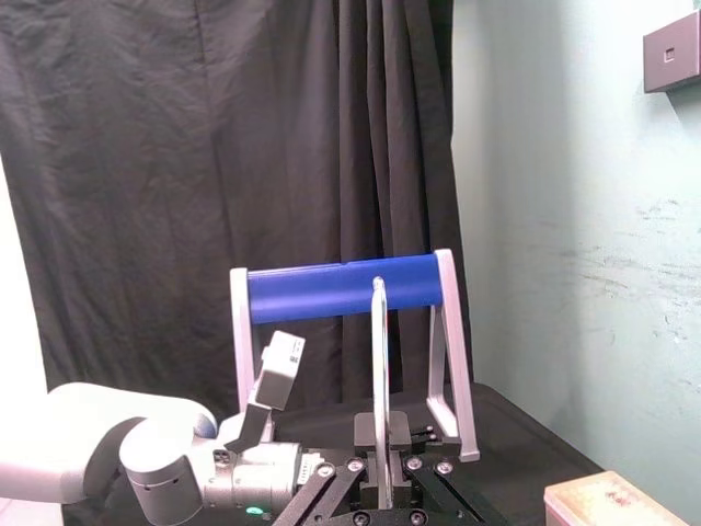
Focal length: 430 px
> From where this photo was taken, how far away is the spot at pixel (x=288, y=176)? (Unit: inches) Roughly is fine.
47
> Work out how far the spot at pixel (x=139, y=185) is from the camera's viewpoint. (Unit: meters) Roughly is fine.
1.27
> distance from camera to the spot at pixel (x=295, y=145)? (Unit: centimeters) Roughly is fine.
119
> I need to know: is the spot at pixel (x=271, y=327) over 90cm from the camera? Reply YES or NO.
YES.
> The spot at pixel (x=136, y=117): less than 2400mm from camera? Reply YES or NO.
YES.
